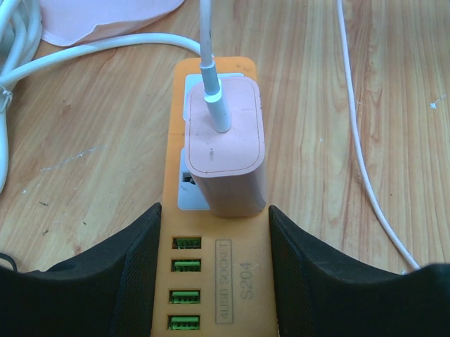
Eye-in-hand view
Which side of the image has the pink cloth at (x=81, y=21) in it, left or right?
left

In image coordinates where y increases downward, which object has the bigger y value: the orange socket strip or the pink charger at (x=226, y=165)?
the orange socket strip

